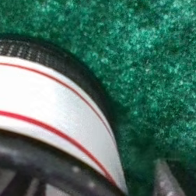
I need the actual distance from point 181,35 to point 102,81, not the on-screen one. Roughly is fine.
0.03 m.

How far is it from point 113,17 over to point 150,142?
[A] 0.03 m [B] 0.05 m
B

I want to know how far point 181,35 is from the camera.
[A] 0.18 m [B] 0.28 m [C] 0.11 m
A

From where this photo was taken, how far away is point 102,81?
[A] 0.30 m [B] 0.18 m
B

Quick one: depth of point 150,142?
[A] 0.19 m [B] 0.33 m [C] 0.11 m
A

